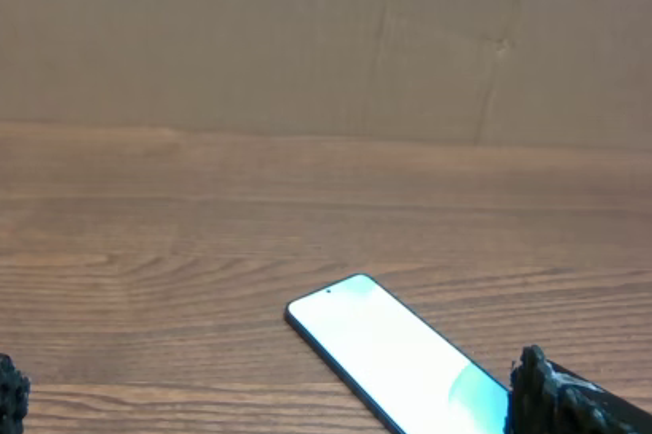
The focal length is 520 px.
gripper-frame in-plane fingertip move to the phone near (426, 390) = right 0.091 meters, then down 0.160 meters
